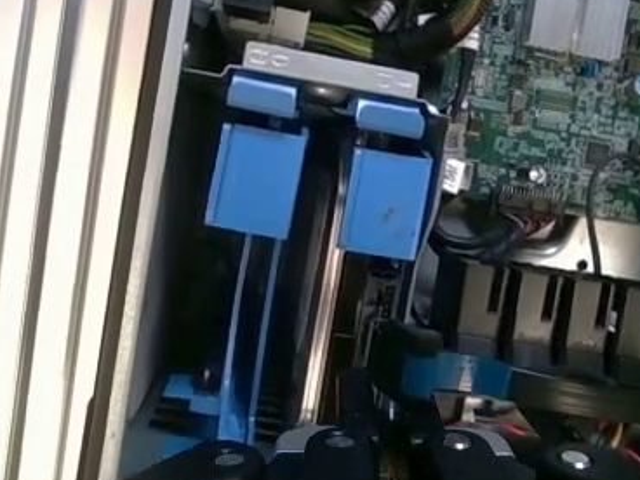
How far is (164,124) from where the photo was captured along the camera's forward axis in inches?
6.08

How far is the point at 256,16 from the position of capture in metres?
0.188

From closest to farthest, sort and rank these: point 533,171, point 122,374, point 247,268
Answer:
point 122,374 → point 247,268 → point 533,171

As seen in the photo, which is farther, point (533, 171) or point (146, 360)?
point (533, 171)

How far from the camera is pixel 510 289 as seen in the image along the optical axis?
24.8cm

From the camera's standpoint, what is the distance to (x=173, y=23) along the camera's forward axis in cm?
15.2

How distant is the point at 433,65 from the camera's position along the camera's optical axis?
9.90 inches

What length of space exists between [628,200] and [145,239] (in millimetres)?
251

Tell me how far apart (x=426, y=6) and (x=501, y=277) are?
0.126 m

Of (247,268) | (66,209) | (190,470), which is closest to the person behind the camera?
(190,470)

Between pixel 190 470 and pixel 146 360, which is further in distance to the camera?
pixel 146 360

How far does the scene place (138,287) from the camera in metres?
0.158

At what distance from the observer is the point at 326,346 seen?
0.186 meters

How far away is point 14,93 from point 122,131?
0.173 feet

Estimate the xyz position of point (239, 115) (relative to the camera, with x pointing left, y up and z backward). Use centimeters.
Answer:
(2.1, 3.2, -17.3)

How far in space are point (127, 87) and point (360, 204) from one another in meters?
0.192

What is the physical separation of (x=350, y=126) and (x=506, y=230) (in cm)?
15.0

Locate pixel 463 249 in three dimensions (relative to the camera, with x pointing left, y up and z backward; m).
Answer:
(-0.064, -0.004, -0.305)

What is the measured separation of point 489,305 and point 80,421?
214mm

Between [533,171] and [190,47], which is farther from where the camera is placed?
[533,171]

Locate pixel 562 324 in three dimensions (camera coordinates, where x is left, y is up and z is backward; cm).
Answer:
(-8.8, -3.1, -25.1)

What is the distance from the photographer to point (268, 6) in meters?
0.181

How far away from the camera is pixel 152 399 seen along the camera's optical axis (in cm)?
23.7
